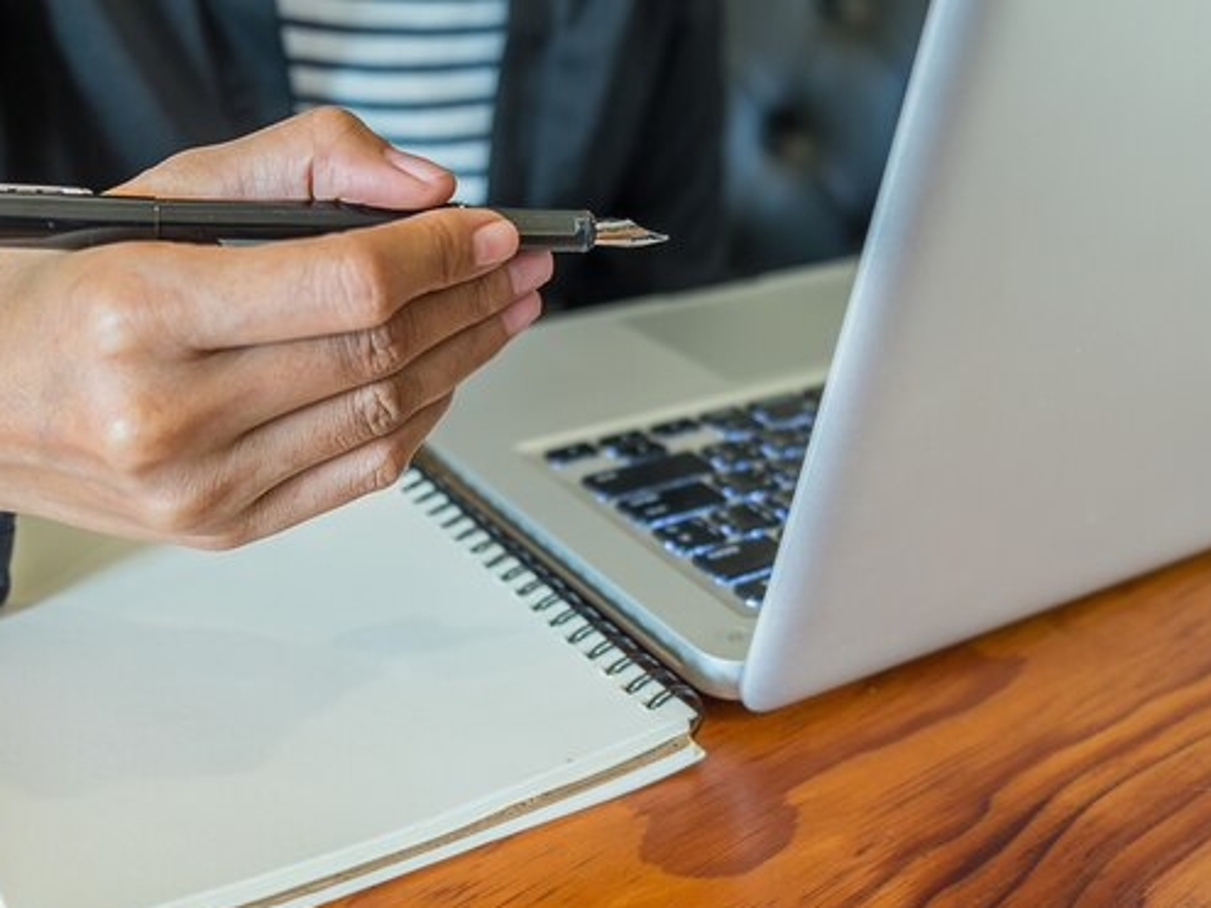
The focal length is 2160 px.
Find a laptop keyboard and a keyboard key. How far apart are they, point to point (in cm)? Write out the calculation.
Laptop keyboard: pixel (703, 483), depth ≈ 53.5 cm
Keyboard key: pixel (644, 476), depth ≈ 53.9 cm
Gap across the image ≈ 1.5 cm
Depth gap = 53.9 - 53.5 = 0.4 cm
Total distance = √(gap across the image² + depth gap²) = √(1.5² + 0.4²) = 1.6 cm
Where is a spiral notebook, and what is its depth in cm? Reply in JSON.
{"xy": [265, 723], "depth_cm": 43.5}
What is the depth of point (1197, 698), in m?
0.483
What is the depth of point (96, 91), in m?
0.692
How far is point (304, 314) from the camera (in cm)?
38.3
